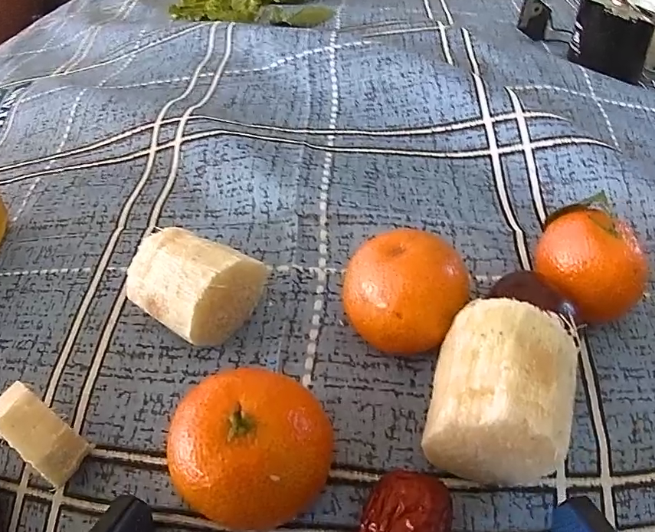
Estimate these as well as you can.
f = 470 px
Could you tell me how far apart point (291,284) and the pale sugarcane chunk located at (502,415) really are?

85 mm

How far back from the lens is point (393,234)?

128 mm

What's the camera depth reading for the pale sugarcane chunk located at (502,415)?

83 mm

